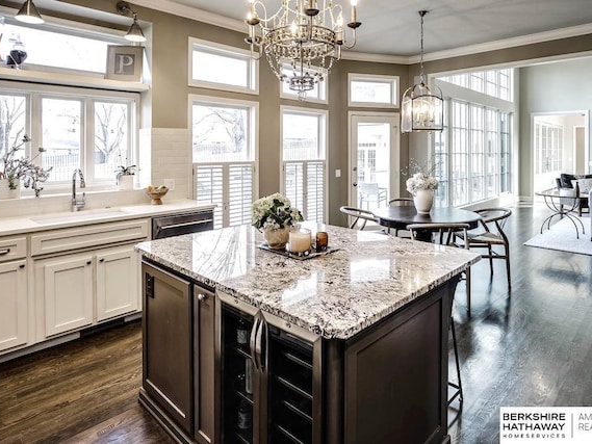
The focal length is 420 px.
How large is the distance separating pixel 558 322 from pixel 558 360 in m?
0.76

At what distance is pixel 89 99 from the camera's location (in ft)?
13.5

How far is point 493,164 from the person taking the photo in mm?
10936

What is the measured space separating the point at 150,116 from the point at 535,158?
39.9 ft

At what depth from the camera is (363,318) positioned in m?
1.39

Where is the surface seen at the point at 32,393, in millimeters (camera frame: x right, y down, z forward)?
(-1603, 1047, 2628)

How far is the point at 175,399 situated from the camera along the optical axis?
86.0 inches

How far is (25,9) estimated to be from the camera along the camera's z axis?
3.22 meters

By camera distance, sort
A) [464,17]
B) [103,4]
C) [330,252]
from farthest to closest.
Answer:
[464,17]
[103,4]
[330,252]

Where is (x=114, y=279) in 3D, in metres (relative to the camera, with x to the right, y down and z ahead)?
(-1.46, 0.46, 3.46)

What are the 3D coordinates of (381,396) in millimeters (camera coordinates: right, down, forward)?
(326, 667, 1602)

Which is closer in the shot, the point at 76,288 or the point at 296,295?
the point at 296,295

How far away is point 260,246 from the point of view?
2.44 m

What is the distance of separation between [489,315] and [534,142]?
10.9 metres

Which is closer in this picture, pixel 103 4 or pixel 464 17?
pixel 103 4

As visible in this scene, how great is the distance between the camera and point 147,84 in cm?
425

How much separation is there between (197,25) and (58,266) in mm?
2919

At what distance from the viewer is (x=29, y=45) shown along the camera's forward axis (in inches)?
148

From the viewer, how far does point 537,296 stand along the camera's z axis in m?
4.15

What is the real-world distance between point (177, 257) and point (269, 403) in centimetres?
92

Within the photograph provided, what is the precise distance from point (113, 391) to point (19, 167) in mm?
2239

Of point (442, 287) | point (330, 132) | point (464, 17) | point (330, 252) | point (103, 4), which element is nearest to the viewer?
point (442, 287)
